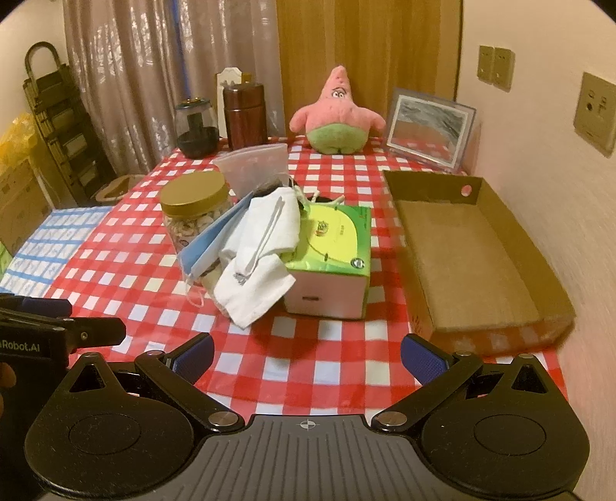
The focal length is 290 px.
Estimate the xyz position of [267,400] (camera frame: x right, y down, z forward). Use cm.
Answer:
(-4.2, 13.9, 27.1)

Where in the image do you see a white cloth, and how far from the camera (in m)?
[261,251], 0.296 m

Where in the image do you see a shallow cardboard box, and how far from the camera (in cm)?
[469, 251], 41.6 cm

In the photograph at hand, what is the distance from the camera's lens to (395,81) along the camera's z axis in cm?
66.1

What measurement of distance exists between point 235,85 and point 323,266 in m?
0.632

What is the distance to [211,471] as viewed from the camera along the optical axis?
0.140ft

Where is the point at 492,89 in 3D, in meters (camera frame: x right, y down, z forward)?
(0.401, -0.383, 0.443)

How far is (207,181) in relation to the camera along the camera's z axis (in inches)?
13.78

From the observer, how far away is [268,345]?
321mm

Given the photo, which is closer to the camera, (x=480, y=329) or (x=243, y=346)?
(x=480, y=329)

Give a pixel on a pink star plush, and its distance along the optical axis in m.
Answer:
(337, 115), 0.622 m

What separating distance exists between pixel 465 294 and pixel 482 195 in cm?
25.6

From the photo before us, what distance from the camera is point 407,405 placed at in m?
0.066

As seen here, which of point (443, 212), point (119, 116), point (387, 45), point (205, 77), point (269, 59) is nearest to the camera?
point (443, 212)

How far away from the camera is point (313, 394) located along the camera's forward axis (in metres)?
0.274

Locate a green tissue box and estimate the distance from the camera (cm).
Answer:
(330, 254), 30.3 cm

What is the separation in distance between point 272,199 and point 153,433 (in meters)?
0.288

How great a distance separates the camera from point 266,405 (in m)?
0.267

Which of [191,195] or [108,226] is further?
[108,226]

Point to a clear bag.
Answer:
(253,169)

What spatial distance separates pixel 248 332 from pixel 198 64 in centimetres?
174.9

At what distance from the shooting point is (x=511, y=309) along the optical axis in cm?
32.8

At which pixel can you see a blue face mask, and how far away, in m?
(208, 242), 0.326 m
